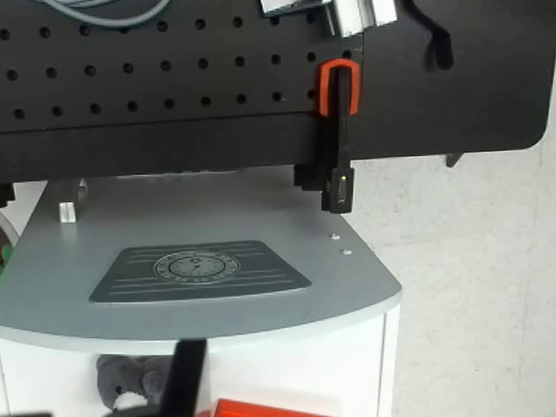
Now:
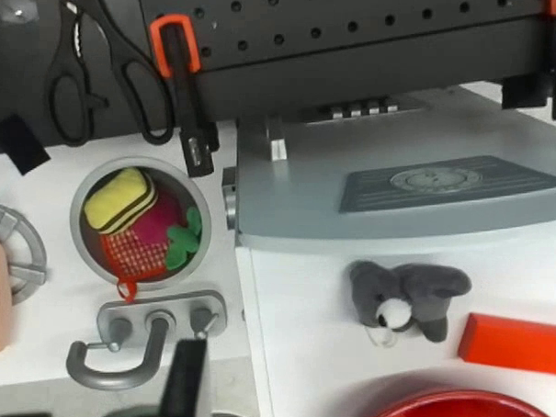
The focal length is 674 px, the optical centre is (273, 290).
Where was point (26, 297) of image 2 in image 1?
out of view
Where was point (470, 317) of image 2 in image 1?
[219, 403]
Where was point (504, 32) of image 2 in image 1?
[280, 124]
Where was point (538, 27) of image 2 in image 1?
[310, 122]
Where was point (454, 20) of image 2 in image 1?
[231, 109]
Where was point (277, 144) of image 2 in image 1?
[65, 206]
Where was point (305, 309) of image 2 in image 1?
[55, 391]
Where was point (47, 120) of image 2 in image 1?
out of view
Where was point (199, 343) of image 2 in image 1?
on the gripper
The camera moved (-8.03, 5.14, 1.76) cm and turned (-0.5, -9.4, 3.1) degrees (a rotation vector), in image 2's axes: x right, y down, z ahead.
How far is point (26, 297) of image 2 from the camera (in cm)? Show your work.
Match in image 1: out of view, so can't triangulate
Depth by eye ≈ 80.3 cm
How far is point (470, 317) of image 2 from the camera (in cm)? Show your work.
Match in image 1: (219, 403)
Lens distortion: small
Corrected for the turn = (219, 403) rotated by (0.5, 9.4, -3.1) degrees = (336, 397)
Disparity in x = 336 - 470 = -134 px
Pixels from centre = 336 - 273 = 63 px
Depth = (focal length · move right - pixels from centre · move ahead) / disparity = (674 · (-8.03) - 63 · 1.76) / (-134) = (-5412.22 - 110.88) / (-134) = -5523.1 / (-134) = 41.2 cm
